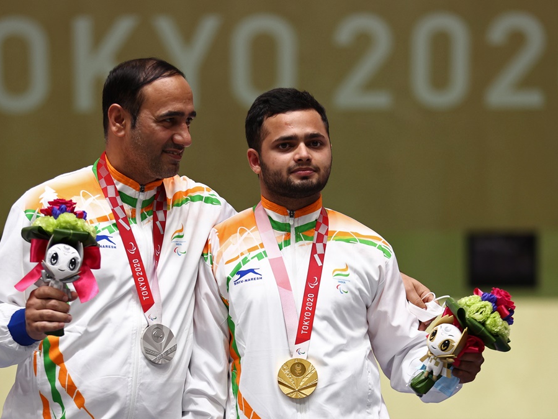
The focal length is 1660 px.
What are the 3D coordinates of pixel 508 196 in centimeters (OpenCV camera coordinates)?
(157, -9, 1135)

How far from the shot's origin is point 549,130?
11.3 metres

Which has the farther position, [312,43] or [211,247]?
[312,43]

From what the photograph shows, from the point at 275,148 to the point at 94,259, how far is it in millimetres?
931

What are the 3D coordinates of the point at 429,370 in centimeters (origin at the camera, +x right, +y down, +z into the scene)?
(44, 47, 483)

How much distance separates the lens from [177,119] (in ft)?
18.2

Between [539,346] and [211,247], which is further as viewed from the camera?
[539,346]

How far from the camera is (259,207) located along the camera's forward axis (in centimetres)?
562

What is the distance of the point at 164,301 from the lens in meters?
5.35

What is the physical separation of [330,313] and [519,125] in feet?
20.6

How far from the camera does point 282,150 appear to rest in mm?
5379

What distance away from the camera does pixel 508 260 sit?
11.6 m

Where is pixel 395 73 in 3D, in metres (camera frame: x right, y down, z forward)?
(0.78, -0.92, 11.17)

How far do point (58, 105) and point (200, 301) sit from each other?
19.7 ft

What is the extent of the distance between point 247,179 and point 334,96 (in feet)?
2.70

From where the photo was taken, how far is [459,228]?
11.4m

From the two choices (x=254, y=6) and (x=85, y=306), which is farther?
(x=254, y=6)

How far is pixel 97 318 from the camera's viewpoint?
5.24 meters

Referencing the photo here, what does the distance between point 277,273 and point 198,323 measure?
0.33m

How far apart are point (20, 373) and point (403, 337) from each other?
4.07 ft

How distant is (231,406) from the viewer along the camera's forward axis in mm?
5284
